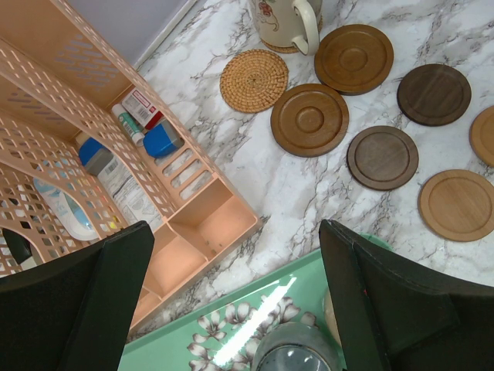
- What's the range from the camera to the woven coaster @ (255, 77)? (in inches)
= 18.3
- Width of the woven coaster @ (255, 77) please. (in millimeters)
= 106
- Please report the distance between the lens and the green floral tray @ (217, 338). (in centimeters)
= 39.9
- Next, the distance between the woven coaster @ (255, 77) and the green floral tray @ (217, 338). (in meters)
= 0.378
